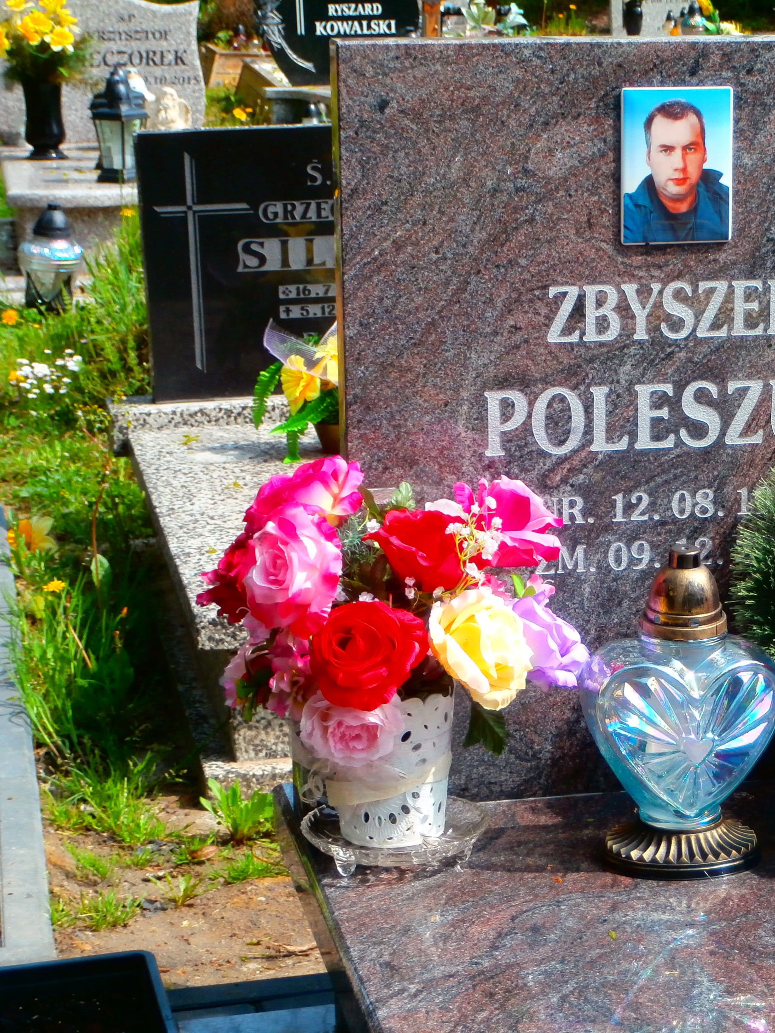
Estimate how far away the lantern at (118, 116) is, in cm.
826.4
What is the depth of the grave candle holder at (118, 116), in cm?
826.4
